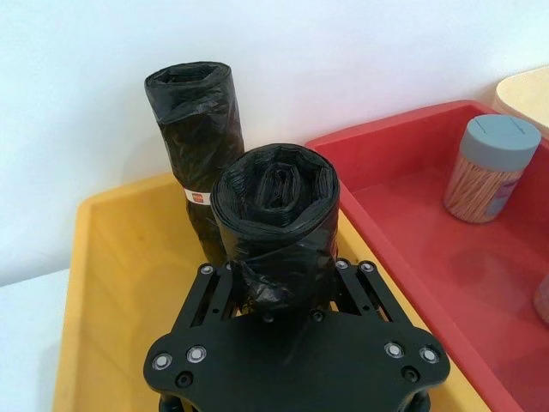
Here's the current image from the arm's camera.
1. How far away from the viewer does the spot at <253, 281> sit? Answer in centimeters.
12.8
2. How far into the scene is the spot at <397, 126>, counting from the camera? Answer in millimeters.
309
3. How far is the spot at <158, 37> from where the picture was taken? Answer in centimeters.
21.6
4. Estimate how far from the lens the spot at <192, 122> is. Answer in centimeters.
17.9
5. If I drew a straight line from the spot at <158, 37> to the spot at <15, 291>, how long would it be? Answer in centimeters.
24.4
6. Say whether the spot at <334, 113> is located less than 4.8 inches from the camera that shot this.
no
